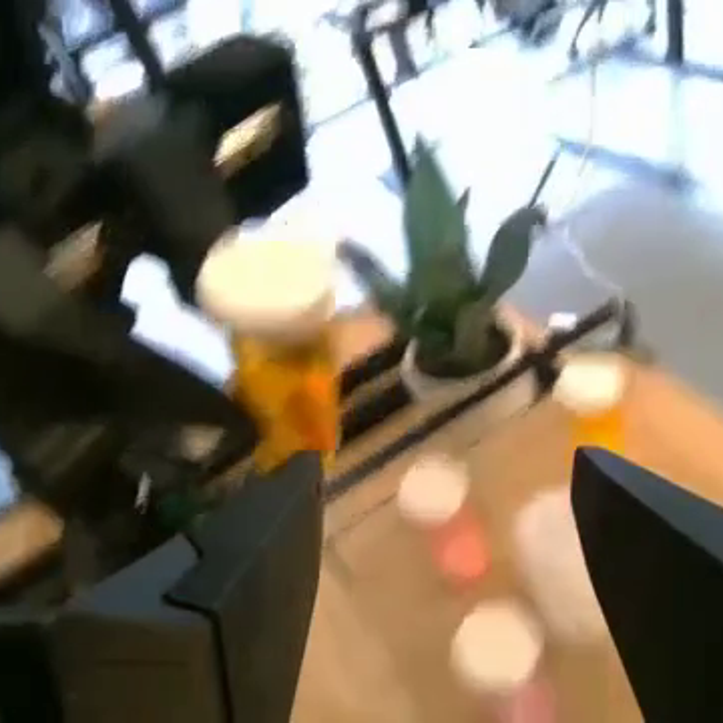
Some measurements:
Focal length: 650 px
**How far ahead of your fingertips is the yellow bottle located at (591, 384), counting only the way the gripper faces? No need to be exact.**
Around 16 centimeters to go.

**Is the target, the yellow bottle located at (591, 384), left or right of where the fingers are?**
Right.

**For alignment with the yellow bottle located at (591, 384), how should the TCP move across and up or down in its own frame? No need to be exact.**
Shift 7 centimeters right and 5 centimeters down.

